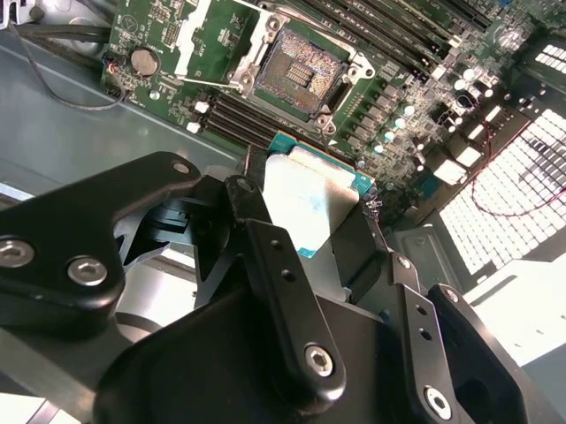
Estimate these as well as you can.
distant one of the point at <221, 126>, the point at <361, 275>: the point at <221, 126>
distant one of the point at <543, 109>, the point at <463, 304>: the point at <543, 109>
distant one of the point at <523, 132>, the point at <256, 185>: the point at <523, 132>
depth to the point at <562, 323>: 504 millimeters
